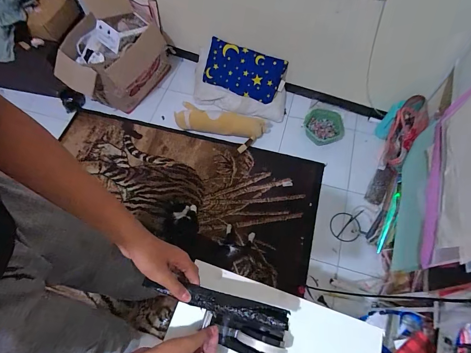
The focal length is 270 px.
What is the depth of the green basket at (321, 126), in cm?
152.1
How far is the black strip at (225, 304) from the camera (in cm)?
44.0
